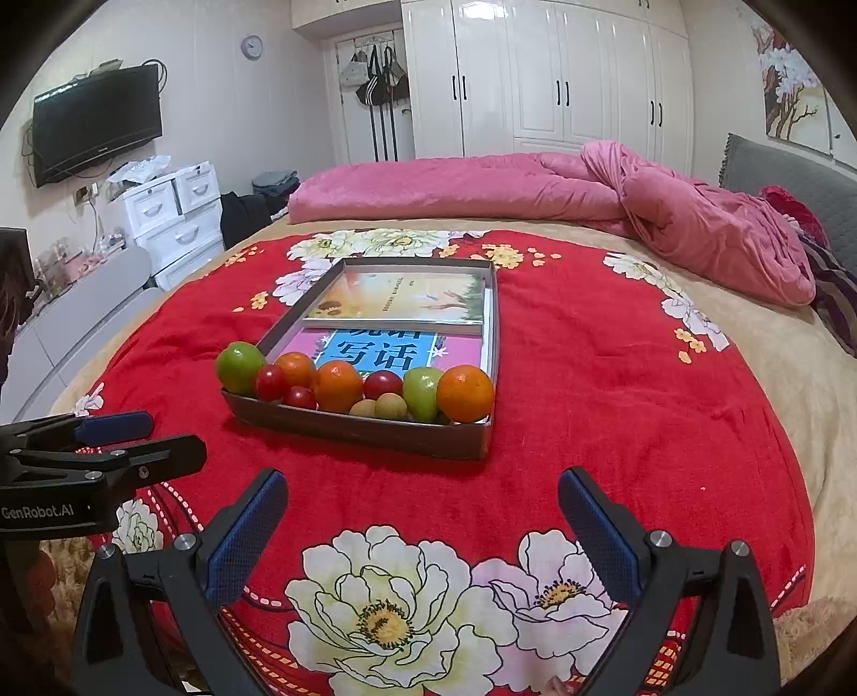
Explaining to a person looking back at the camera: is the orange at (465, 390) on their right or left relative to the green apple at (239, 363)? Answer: Left
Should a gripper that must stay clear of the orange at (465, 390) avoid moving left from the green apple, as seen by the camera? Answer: No
